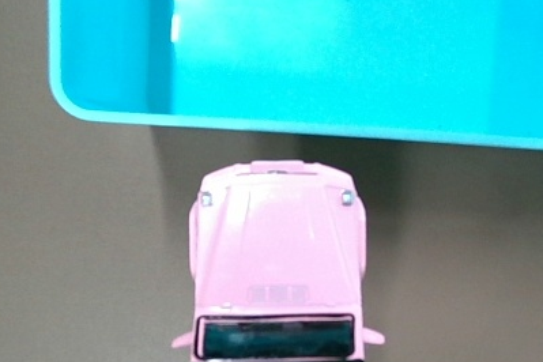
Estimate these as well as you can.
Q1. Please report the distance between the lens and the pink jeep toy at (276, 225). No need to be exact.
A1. 15 centimeters

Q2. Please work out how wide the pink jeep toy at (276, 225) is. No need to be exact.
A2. 5 centimeters

